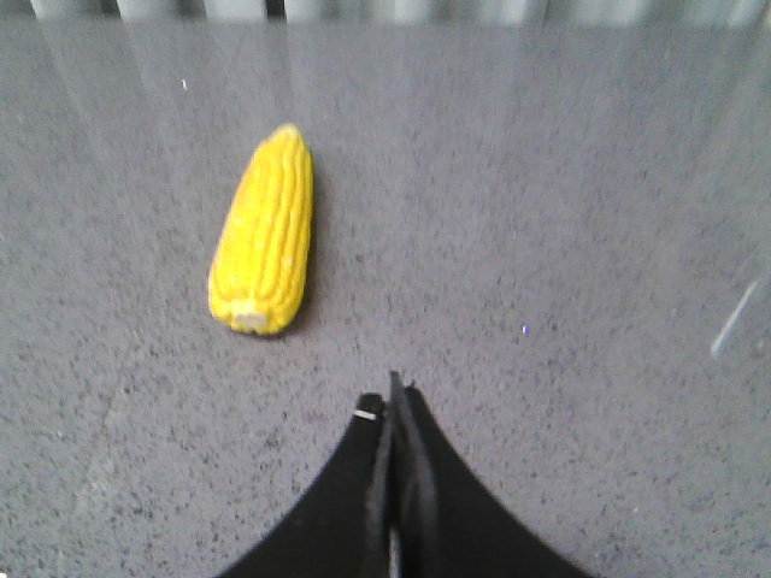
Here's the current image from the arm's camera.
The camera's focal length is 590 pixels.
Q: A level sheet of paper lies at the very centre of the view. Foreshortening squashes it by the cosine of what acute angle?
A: 42°
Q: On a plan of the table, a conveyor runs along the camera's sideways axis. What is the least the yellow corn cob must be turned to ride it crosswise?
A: 2°
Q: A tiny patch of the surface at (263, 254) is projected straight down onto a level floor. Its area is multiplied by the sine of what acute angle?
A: 79°
